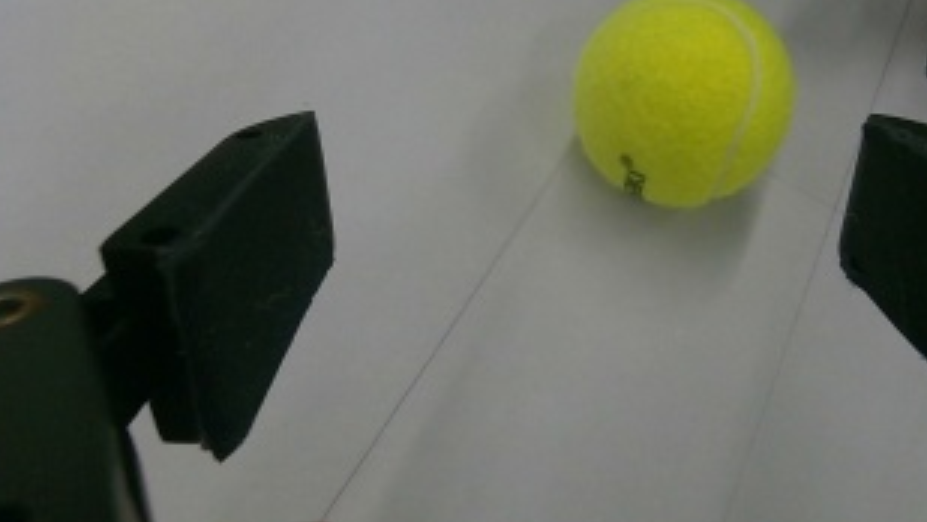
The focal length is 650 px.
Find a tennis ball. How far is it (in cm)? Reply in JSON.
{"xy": [685, 88], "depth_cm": 17.3}
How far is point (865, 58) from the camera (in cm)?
28.0
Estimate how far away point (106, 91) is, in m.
0.206
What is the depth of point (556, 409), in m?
0.184
